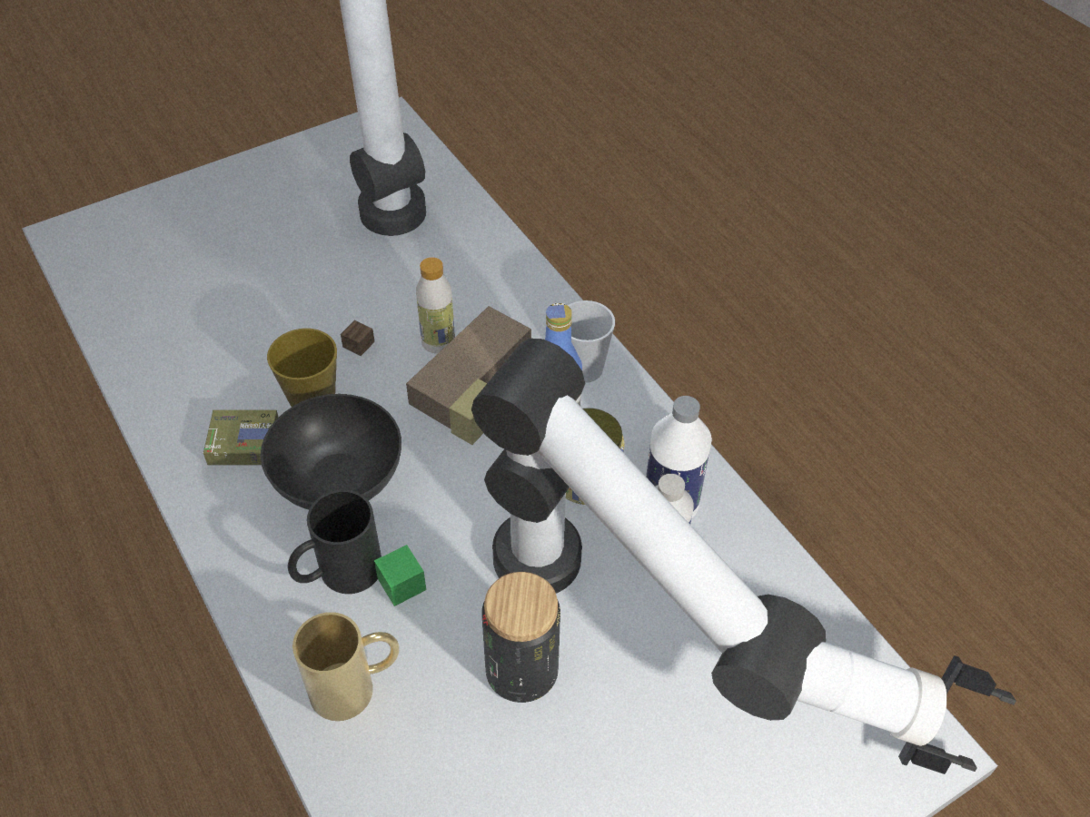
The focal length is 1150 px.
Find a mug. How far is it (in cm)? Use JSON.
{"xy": [332, 651], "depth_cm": 126.9}
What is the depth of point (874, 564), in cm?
224.0
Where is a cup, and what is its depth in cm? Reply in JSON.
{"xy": [590, 328], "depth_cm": 156.0}
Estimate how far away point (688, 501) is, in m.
1.321
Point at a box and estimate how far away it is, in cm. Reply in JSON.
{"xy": [237, 436], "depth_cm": 146.7}
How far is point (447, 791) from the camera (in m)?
1.206
